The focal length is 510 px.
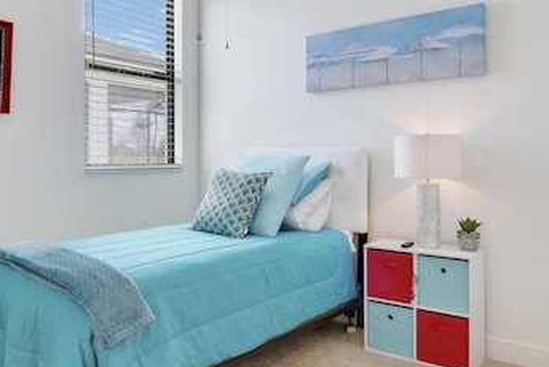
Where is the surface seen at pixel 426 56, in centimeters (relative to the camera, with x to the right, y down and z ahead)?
(89, -74, 297)

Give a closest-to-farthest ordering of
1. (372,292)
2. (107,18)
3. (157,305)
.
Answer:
(157,305) < (372,292) < (107,18)

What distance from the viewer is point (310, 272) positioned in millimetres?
2756

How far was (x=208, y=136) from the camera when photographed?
4176 mm

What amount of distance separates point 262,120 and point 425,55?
1.31m

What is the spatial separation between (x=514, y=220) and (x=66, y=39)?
9.68ft

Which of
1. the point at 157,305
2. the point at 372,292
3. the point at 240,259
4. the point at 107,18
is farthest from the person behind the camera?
the point at 107,18

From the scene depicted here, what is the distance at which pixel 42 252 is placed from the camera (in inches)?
80.6

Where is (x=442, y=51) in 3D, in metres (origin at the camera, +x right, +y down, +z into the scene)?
(0.96, -0.76, 2.91)

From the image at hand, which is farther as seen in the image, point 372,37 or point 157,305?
point 372,37

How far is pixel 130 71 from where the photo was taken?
3.72m

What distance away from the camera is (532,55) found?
2684mm

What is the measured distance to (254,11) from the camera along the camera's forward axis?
3.81m

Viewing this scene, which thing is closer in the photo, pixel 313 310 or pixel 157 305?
pixel 157 305

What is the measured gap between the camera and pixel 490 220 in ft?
9.37

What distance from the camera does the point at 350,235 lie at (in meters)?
3.21

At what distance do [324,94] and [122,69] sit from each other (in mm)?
1503

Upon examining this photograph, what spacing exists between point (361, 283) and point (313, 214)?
529mm

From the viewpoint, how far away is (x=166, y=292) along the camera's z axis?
1.97 metres

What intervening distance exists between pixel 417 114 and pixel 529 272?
1056 millimetres

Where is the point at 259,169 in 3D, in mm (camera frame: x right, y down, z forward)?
(-100, -89, 3188)

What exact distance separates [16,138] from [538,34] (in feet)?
9.90
